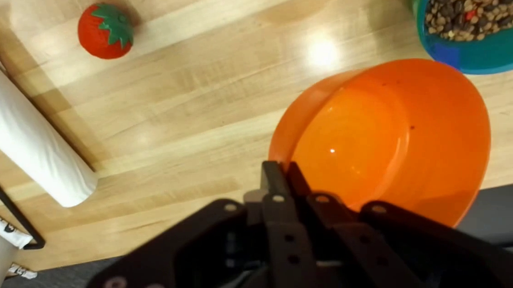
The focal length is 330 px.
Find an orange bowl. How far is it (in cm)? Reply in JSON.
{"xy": [382, 133], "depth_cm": 21.1}
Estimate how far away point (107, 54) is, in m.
0.277
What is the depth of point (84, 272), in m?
2.623
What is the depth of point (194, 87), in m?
0.338
